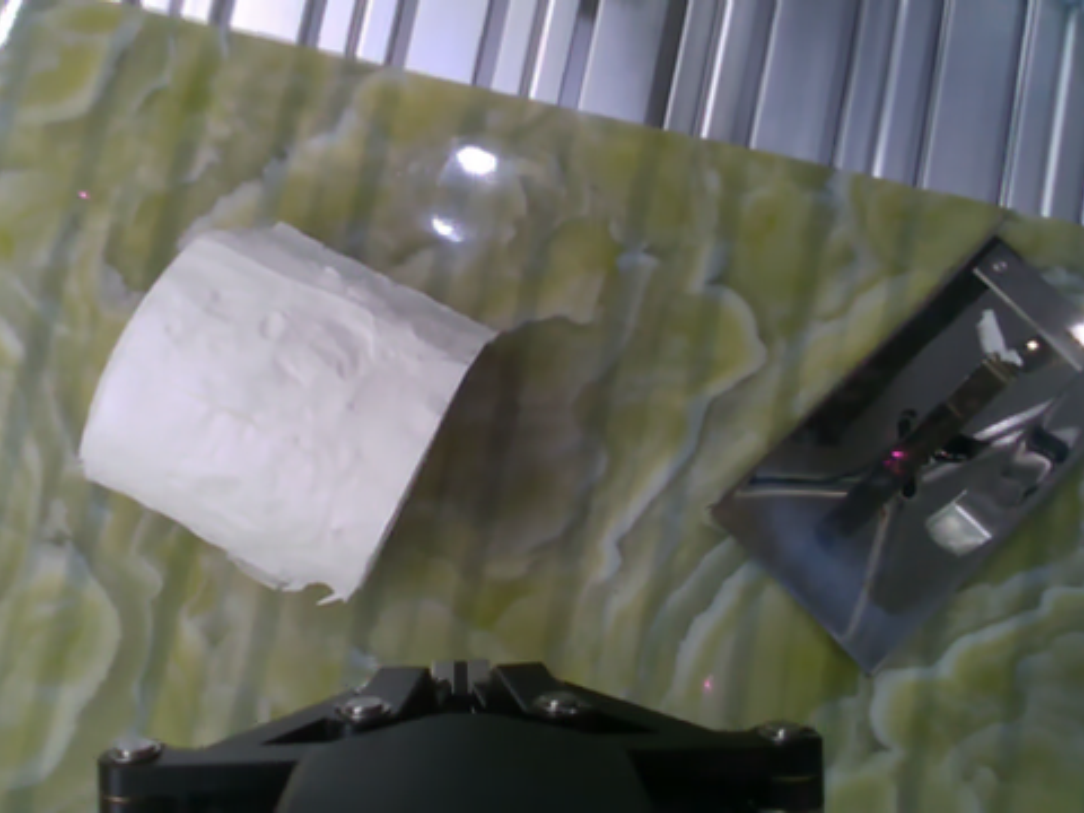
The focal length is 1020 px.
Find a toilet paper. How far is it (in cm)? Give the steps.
Position in the image: (281, 380)
Opposite edges: (129, 325), (411, 473)
Apparent size = √((411 - 129)² + (473 - 325)²) = 318 px
Physical size ≈ 10.6 cm
Depth = focal length · physical size / apparent size = 1020 · 10.6 / 318 = 34.0 cm
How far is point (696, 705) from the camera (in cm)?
43.1
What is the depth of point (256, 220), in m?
0.446
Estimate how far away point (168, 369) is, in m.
0.338
